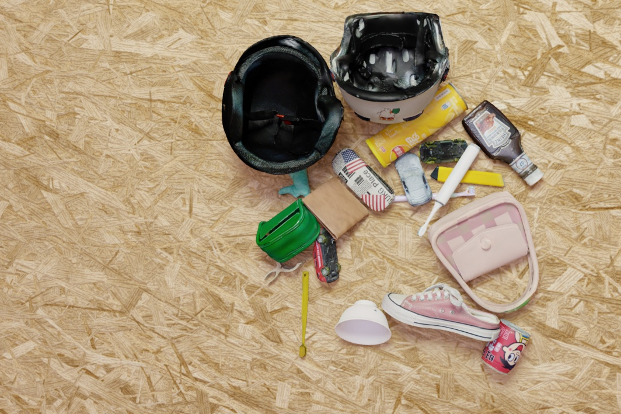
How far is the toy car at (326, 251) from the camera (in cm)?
116.3
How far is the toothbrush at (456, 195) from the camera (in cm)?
113.8
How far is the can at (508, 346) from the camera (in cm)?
108.1
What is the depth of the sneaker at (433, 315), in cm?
108.3
